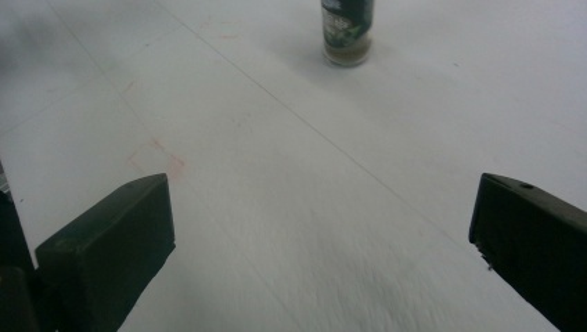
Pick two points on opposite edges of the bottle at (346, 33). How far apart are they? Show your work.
Physical size ≈ 3.3 cm
Opposite edges: (323, 33), (368, 33)
Size in pixels = 368 - 323 = 45 px
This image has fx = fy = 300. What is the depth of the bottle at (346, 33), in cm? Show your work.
Depth = focal length * physical size / size in pixels = 300 * 3.3 / 45 = 22.0 cm
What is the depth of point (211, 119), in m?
0.235
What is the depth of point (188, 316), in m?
0.167
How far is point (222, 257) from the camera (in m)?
0.180
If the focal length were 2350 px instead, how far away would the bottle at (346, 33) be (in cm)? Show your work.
Depth = focal length * physical size / size in pixels = 2350 * 3.3 / 45 = 172.3 cm
